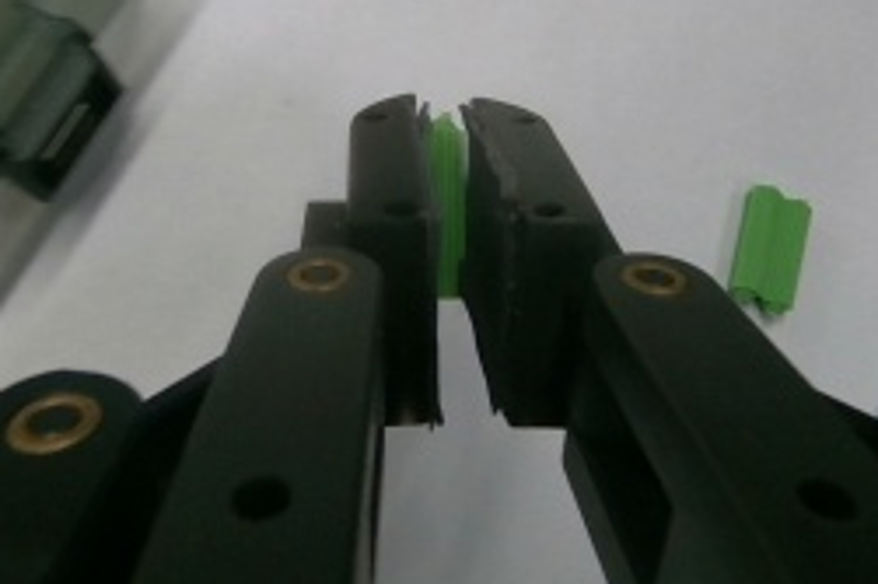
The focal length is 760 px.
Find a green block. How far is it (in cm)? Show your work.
Location: (778, 218)
Edges: (759, 307), (780, 193)
Size in the image = √((780 - 759)² + (307 - 193)²) = 116 px
Physical size ≈ 2.5 cm
Distance = focal length × physical size / size in the image = 760 × 2.5 / 116 = 16.4 cm
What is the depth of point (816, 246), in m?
0.166
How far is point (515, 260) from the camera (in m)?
0.084
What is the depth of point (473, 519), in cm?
14.1
